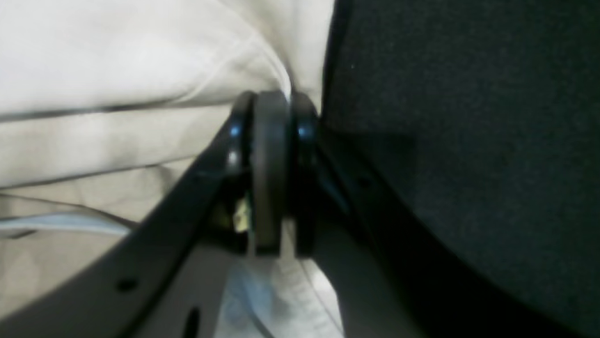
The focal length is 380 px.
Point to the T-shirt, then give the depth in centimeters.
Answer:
[7,39], 11.5 centimeters

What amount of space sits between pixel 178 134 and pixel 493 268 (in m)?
0.124

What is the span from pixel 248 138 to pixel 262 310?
0.065m

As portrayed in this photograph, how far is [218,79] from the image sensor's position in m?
0.118

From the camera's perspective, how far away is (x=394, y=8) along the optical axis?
12.6 centimetres

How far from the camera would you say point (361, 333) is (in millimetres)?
76

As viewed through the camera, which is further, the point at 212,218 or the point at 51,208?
the point at 51,208

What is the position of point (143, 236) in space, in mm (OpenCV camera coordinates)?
(-28, 12, 68)

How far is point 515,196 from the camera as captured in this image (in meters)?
0.142

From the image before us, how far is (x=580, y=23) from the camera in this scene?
0.130 meters

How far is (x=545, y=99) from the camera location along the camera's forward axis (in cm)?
13.5

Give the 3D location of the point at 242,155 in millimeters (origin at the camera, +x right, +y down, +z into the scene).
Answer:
(-14, -4, 93)

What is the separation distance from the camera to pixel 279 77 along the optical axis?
11.8cm

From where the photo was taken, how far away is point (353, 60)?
130mm

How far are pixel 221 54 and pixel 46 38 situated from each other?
0.187 feet

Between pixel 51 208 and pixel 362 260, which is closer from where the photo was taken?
pixel 362 260

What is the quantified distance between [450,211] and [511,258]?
3.0 centimetres
